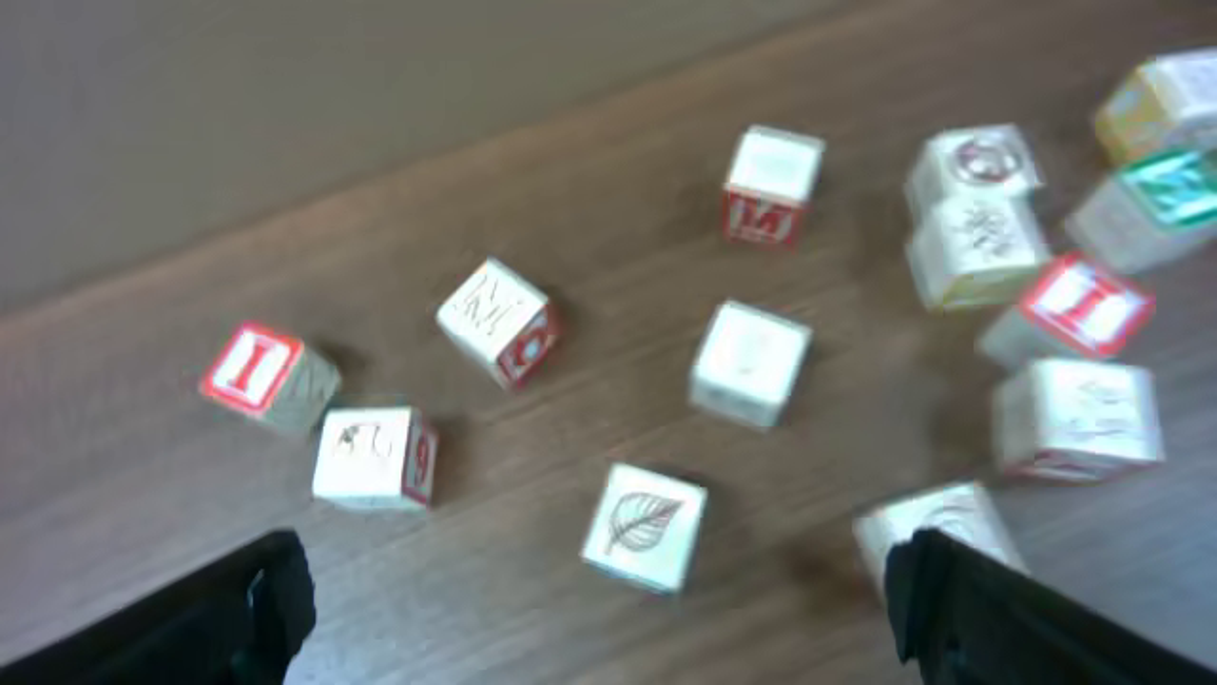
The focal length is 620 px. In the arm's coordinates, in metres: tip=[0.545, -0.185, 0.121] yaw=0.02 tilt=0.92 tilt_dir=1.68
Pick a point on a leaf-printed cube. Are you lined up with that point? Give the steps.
Leaf-printed cube: pixel (643, 528)
Spot straight below the gripper: (649, 610)
Error right in the picture ~ 0.000 m
Error up in the picture ~ 0.021 m
Picture right, in the arm's axes = (cos(yaw), sin(yaw)) = (cos(0.02), sin(0.02)) = (1.000, 0.020)
Picture up, in the arm's axes = (-sin(yaw), cos(yaw)) = (-0.020, 1.000)
Move = error right * picture right + error up * picture up = 0.000 * (1.000, 0.020) + 0.021 * (-0.020, 1.000) = (0.000, 0.021) m
New position = tip + move = (0.545, -0.185) + (0.000, 0.021) = (0.545, -0.164) m
Length of the move = sqrt(0.000**2 + 0.021**2) = 0.021 m
Lined up (within 0.02 m)? 0.021 >= 0.02, so no
